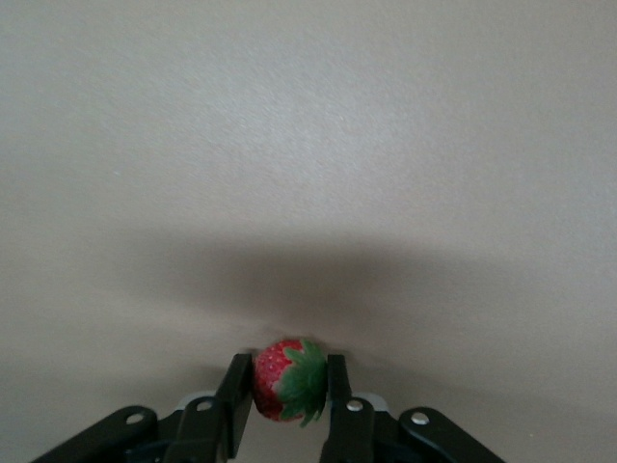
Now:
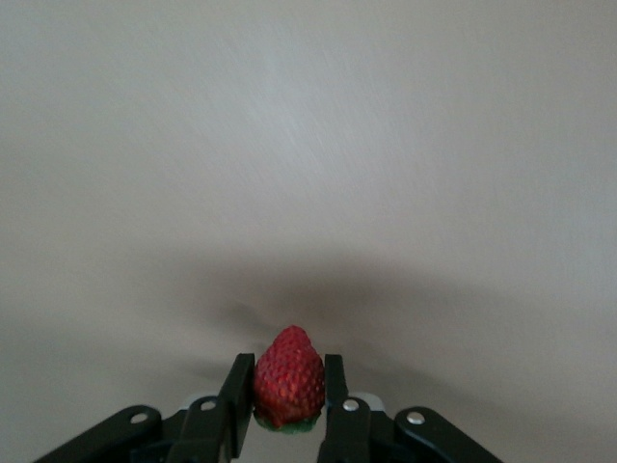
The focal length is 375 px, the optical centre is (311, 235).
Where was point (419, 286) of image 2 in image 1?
[491, 415]
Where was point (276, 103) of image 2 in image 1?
[322, 234]
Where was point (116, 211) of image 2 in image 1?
[155, 361]
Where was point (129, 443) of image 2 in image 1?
on the gripper
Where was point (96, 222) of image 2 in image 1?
[135, 373]
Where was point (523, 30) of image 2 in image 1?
[591, 133]
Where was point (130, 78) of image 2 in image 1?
[159, 218]
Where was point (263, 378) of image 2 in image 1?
moved
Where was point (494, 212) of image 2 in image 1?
[569, 331]
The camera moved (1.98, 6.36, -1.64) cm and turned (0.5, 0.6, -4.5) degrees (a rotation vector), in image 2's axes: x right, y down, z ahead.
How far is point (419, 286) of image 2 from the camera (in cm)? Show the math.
Same point in image 1: (491, 415)
Lens distortion: small
With the camera's turn undone = (491, 415) rotated by (-0.5, -0.6, 4.5) degrees = (472, 432)
Shift in y = 432 - 286 = 146 px
Pixels from centre = 432 - 235 = 197 px
Depth = (focal length * move down - pixels from centre * move ahead) / shift = (375 * 6.36 - 197 * (-1.64)) / 146 = (2385 - (-323.08)) / 146 = 2708.08 / 146 = 18.5 cm
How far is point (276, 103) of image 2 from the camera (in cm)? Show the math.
Same point in image 1: (322, 234)
Lens distortion: small
With the camera's turn undone = (322, 234) rotated by (-0.5, -0.6, 4.5) degrees = (318, 238)
Shift in y = 238 - 103 = 135 px
Pixels from centre = 238 - 235 = 3 px
Depth = (focal length * move down - pixels from centre * move ahead) / shift = (375 * 6.36 - 3 * (-1.64)) / 135 = (2385 - (-4.92)) / 135 = 2389.92 / 135 = 17.7 cm
